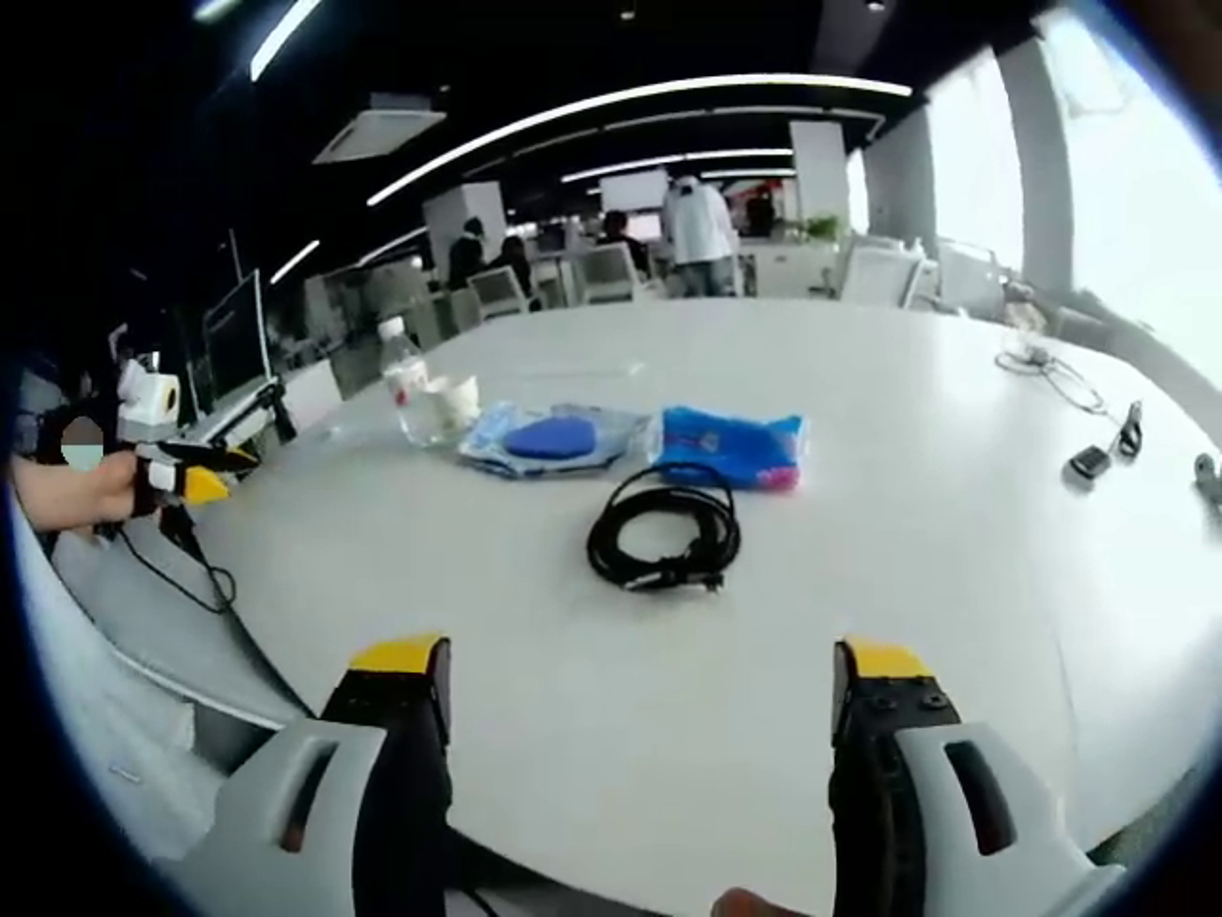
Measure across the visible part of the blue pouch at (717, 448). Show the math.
Physical span ~ 13.1 cm
Edge pixels: (660, 444), (801, 454)
Apparent span = sqrt((801 - 660)**2 + (454 - 444)**2) = 141 px
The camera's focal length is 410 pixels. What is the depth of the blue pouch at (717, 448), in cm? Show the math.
Distance from the camera = focal length * physical span / apparent span = 410 * 13.1 / 141 = 38.1 cm
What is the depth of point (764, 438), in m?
0.35
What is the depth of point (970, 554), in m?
0.22
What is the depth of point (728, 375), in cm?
55.7
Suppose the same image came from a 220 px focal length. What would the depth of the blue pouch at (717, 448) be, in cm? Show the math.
Distance from the camera = focal length * physical span / apparent span = 220 * 13.1 / 141 = 20.4 cm
